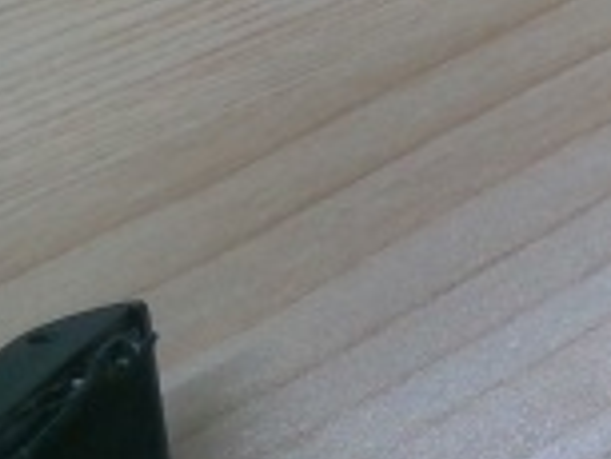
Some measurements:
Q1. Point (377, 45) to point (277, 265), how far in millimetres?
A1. ~38 mm

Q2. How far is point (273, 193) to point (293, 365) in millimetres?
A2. 25 mm

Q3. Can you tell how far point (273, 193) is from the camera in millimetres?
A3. 122 mm, roughly.

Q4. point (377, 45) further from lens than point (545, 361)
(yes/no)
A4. yes

